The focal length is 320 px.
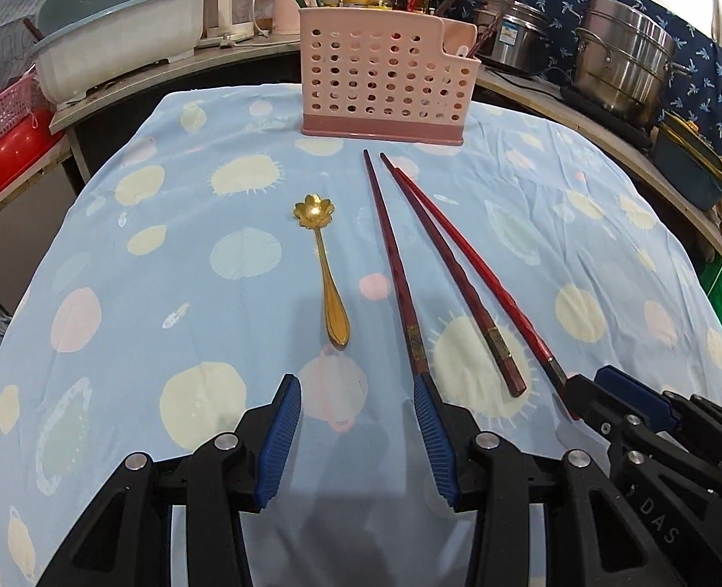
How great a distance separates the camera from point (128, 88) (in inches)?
14.05

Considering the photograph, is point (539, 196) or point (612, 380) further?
point (539, 196)

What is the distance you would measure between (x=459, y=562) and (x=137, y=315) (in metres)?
0.210

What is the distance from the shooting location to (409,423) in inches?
5.31

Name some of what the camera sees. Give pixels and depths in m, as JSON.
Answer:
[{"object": "pink perforated holder", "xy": [381, 90], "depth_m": 0.276}, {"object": "gold flower spoon", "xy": [327, 277], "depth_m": 0.187}, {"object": "dark red chopstick", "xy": [396, 265], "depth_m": 0.193}, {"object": "dotted blue cloth", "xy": [148, 282], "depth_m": 0.171}]

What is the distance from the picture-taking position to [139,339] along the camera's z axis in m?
0.146

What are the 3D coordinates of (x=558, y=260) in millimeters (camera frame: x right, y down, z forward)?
(154, -26, 214)

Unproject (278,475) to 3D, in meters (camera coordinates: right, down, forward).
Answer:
(-0.024, 0.053, 0.080)

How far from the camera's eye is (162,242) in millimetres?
194

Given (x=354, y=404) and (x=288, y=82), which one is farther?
(x=288, y=82)

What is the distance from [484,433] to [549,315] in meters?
0.137

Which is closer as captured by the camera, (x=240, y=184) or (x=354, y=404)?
(x=354, y=404)

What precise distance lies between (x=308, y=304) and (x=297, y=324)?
1.4 centimetres

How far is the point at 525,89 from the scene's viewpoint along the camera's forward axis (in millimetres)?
586

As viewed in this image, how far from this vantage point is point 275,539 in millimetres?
96

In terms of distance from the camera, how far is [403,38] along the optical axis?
228mm

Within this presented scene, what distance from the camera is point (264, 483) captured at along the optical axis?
0.068 meters
